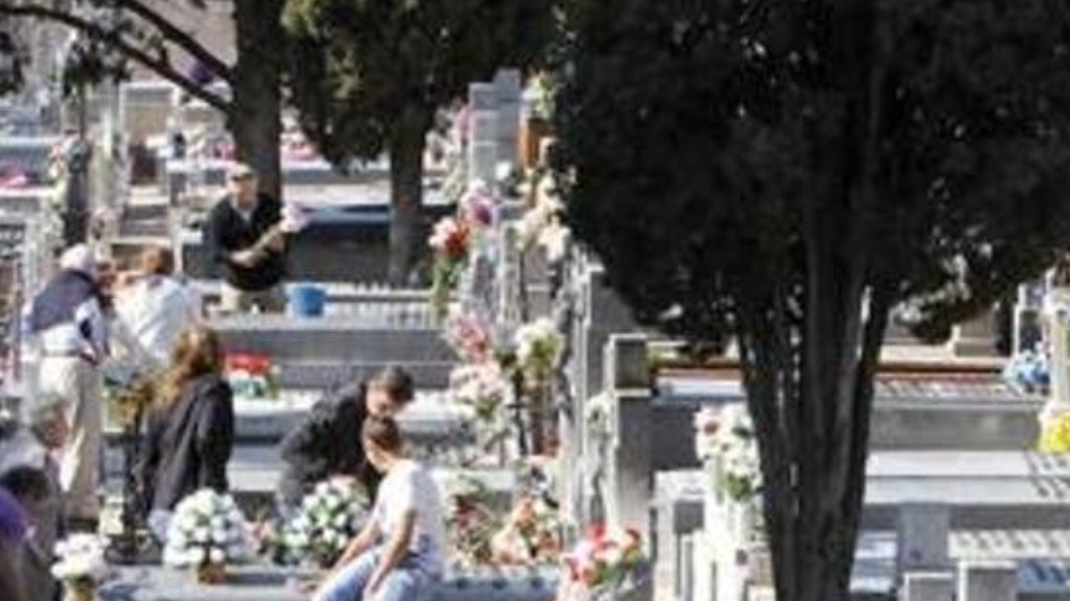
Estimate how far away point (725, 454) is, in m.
23.562
